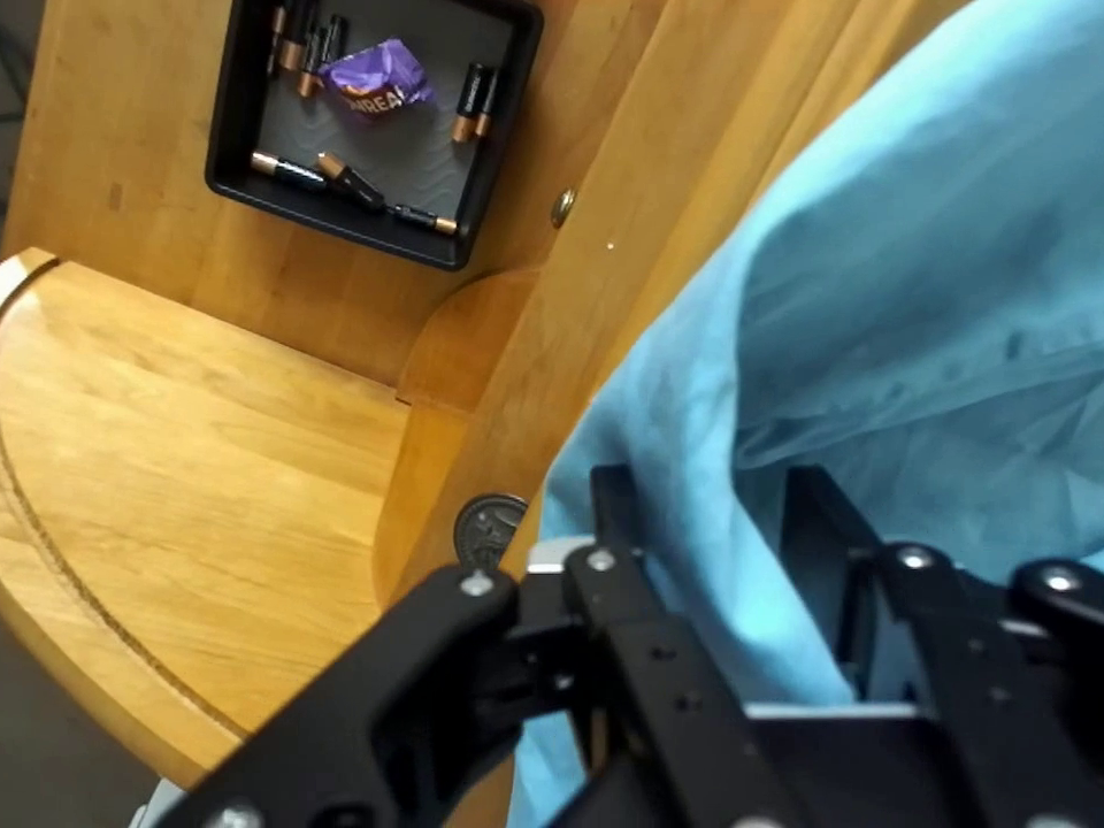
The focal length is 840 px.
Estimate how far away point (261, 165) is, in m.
0.561
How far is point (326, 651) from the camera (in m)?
0.392
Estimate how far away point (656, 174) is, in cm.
21.1
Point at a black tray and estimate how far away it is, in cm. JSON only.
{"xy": [338, 225], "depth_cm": 56.2}
